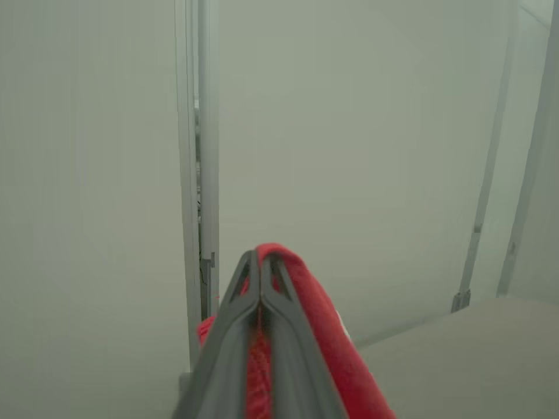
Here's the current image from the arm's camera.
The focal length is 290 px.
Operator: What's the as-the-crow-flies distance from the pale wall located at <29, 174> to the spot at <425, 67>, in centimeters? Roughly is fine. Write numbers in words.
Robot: eighty-seven centimetres
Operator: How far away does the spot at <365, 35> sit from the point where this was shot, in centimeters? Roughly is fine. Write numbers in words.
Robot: sixty-five centimetres
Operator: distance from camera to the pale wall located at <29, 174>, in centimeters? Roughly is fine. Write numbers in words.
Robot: forty centimetres
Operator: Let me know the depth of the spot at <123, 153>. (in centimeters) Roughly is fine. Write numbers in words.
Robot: forty-seven centimetres
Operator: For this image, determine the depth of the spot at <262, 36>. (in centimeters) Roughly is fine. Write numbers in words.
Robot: fifty-five centimetres
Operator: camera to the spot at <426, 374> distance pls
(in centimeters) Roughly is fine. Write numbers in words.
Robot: forty-one centimetres
